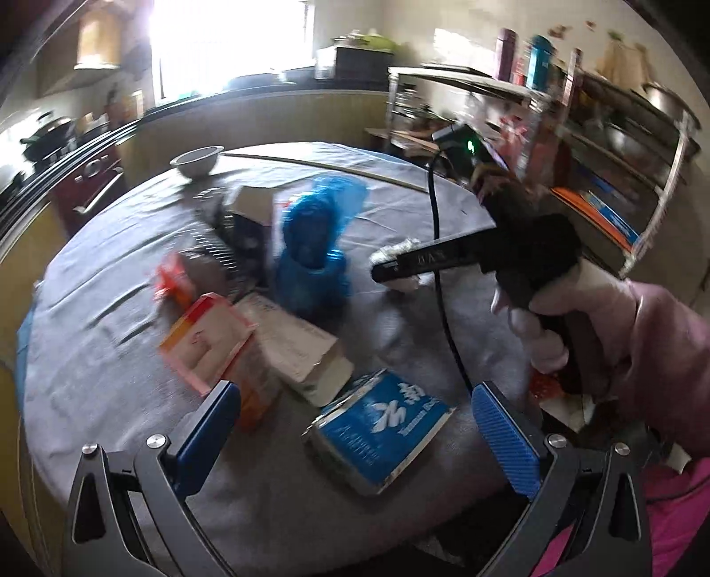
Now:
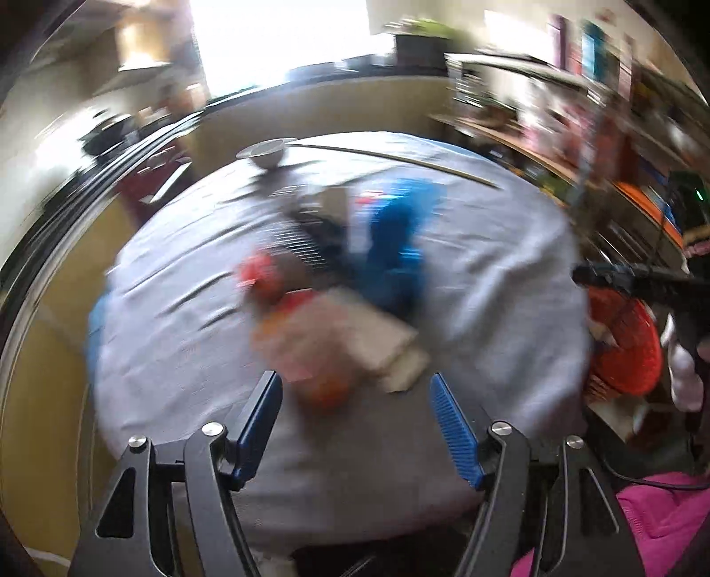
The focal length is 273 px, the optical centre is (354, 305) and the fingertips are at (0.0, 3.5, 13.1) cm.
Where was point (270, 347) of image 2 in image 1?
[180, 360]
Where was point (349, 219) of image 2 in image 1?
[273, 223]
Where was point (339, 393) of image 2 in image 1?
[261, 410]
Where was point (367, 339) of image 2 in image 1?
[289, 349]
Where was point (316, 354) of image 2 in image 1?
[229, 367]
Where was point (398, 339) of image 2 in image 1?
[321, 348]
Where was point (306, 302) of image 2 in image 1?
[214, 309]
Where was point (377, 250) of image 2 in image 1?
[293, 251]
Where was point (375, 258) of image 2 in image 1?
[292, 260]
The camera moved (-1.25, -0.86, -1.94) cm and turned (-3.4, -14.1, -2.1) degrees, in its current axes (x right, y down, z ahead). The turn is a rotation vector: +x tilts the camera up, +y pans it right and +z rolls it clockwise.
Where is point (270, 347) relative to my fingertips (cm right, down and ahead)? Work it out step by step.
Same point in image 1: (180, 360)
Lens distortion: too large to triangulate
Depth by eye ≈ 16.1 cm
Right of the camera ≈ -5.2 cm
Down from the camera ≈ 2.6 cm
Offset = (right, down, depth) - fingertips = (-5.2, 2.6, 16.1) - (0.0, 3.5, 13.1) = (-5.2, -0.9, 3.0) cm
Is that point where the fingertips would close? no
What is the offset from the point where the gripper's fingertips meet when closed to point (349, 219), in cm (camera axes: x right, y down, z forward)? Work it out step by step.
Same point in image 1: (273, 223)
Lens distortion: too large to triangulate
Depth by eye ≈ 23.7 cm
Right of the camera ≈ -0.4 cm
Down from the camera ≈ -7.7 cm
Offset = (right, down, depth) - fingertips = (-0.4, -7.7, 23.7) - (0.0, 3.5, 13.1) = (-0.4, -11.2, 10.6) cm
Is that point where the fingertips would close? no
